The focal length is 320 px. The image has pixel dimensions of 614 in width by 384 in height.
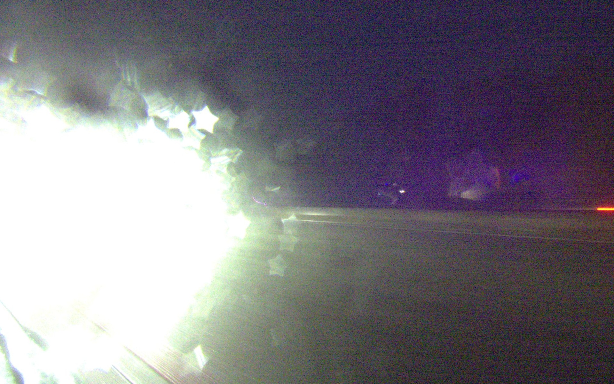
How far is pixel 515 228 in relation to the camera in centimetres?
1138

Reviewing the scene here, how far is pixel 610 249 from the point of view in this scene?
26.2 feet

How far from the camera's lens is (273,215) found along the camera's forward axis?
19.6 meters

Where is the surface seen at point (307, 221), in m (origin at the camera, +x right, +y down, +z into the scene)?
(0.29, 1.66, 17.65)

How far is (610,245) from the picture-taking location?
360 inches

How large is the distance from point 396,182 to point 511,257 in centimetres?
5555

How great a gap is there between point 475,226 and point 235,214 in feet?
49.1

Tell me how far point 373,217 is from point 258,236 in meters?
6.18

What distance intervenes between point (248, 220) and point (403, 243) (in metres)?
11.3

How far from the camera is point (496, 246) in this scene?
28.6 ft

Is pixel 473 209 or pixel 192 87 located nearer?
pixel 192 87

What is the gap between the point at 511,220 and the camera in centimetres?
1160

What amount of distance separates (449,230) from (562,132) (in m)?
36.6

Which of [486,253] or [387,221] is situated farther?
[387,221]

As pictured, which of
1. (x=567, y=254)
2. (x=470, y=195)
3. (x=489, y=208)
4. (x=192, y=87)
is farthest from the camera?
(x=470, y=195)

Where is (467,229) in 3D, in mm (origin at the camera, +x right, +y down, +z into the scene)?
(6411, 1473, 12369)

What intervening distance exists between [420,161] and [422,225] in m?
44.0

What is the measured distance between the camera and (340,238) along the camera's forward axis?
10636 millimetres

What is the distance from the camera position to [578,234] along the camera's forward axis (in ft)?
33.6

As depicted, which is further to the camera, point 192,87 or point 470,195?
point 470,195

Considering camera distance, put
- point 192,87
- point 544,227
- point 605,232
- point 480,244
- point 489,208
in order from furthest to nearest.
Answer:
point 489,208 > point 544,227 > point 605,232 > point 480,244 > point 192,87

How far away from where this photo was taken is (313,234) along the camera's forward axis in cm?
1192

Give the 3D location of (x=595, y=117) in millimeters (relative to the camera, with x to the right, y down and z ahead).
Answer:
(34391, -8346, 37385)
